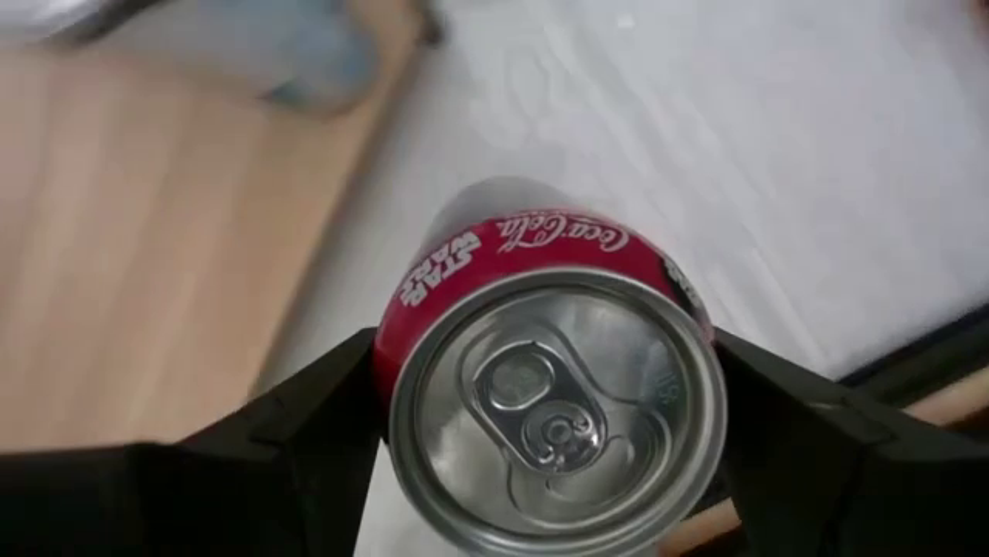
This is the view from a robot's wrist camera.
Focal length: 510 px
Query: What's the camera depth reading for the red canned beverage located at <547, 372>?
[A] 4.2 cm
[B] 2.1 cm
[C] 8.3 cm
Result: C
